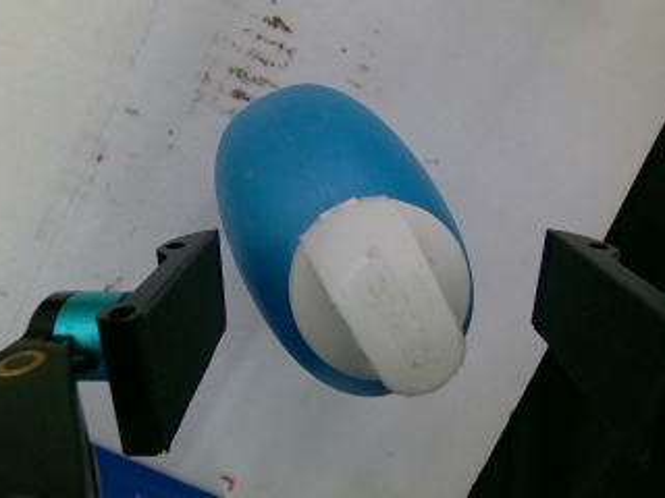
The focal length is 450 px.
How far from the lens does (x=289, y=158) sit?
103 mm

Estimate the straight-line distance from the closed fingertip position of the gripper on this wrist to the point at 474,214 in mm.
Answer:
180

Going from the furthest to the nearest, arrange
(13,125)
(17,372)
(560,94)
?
1. (560,94)
2. (13,125)
3. (17,372)

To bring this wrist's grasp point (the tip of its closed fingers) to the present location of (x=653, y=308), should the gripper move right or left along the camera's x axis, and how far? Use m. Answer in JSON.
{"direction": "right", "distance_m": 0.039}

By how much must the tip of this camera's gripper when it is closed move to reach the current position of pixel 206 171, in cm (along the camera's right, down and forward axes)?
(-8.4, -5.2, 14.6)

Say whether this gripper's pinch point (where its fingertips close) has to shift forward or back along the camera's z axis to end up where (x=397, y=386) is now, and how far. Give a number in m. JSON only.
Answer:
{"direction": "back", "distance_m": 0.041}

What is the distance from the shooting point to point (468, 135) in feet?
0.88

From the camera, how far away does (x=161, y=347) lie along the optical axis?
2.95 inches

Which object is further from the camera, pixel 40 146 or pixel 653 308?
pixel 40 146

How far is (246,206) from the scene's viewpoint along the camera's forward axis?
106 mm

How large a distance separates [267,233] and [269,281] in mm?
10

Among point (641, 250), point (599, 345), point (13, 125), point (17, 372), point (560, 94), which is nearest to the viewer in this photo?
point (17, 372)

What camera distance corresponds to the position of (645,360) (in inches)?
2.82

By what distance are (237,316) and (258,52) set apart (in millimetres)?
152

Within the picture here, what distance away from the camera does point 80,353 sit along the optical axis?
2.97 inches

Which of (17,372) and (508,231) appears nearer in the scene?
(17,372)

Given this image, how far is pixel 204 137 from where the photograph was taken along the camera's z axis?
0.845 ft

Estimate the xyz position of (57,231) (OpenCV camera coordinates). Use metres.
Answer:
(-0.156, -0.010, 0.257)

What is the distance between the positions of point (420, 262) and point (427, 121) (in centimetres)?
21.2

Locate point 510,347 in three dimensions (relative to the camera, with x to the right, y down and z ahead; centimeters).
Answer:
(11.3, 6.3, 28.5)

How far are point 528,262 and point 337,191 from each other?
22.3cm

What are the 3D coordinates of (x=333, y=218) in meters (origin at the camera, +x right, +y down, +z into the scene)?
(0.000, -0.005, 0.080)

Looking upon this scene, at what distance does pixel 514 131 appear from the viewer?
27.1 cm

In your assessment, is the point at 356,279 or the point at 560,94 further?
the point at 560,94

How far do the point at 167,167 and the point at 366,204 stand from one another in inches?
8.16

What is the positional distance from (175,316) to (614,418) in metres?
0.08

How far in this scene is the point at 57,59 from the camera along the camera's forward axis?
24.8cm
